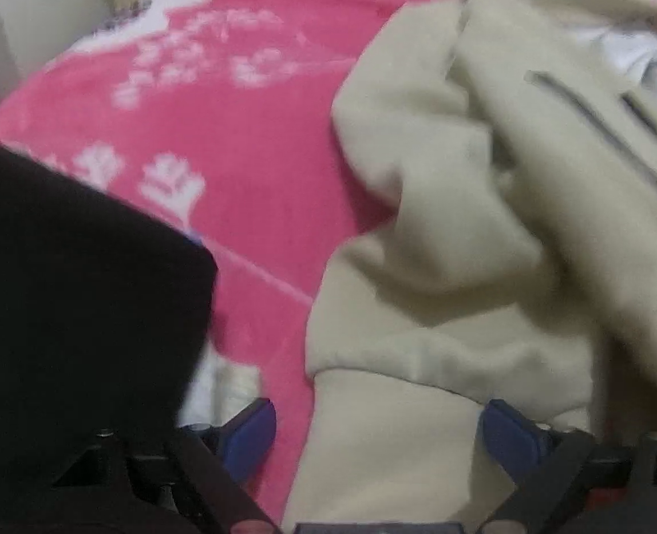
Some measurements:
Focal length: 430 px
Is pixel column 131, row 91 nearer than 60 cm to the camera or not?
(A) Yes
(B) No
A

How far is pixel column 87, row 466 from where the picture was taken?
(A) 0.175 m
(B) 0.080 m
B

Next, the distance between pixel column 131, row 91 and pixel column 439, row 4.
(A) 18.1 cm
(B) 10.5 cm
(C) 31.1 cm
C

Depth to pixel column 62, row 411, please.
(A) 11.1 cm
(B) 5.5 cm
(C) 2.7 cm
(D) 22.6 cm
A

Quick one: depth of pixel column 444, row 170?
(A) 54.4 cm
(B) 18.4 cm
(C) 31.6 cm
B

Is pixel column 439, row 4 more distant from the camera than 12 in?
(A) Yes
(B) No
A

